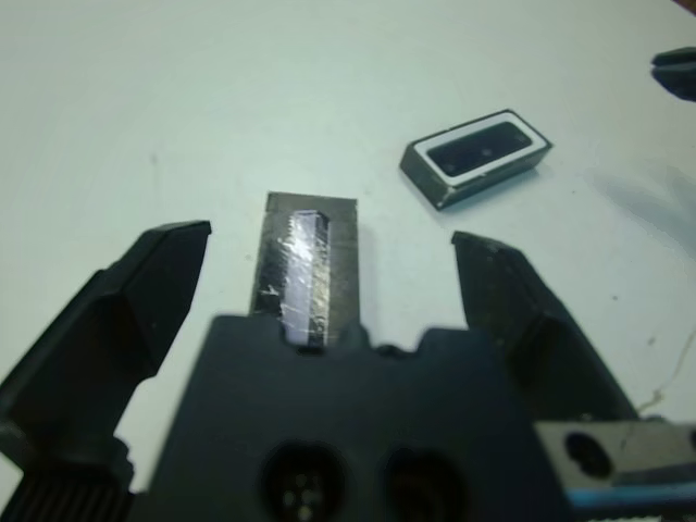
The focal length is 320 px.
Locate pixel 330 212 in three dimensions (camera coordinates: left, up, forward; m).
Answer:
(0.001, 0.030, 0.188)

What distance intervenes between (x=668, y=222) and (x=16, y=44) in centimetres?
60.5

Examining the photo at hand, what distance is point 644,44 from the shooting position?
432 millimetres

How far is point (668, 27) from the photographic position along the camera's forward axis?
0.483 metres

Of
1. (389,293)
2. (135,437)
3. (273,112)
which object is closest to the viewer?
(135,437)

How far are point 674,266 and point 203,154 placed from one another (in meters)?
0.370

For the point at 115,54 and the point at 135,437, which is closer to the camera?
the point at 135,437

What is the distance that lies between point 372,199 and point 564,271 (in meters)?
0.145

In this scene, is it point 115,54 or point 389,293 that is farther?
point 115,54

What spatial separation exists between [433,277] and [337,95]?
0.191 m

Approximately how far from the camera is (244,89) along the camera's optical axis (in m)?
0.281

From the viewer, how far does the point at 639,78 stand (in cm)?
37.8

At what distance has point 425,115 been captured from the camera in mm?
292

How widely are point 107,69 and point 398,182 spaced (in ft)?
0.892

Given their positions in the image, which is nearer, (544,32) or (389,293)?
(389,293)

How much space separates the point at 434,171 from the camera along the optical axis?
22.4cm

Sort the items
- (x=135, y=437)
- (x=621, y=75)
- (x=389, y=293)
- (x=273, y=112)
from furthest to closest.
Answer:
1. (x=621, y=75)
2. (x=273, y=112)
3. (x=389, y=293)
4. (x=135, y=437)

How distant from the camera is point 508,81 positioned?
33.7 cm

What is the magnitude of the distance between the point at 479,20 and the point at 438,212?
1.061 ft

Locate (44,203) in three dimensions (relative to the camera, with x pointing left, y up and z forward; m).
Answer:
(0.190, 0.039, 0.208)

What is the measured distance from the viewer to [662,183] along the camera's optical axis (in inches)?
11.30

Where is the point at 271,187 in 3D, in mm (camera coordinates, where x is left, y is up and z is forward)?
(44, 55, 232)

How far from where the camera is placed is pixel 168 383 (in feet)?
0.550
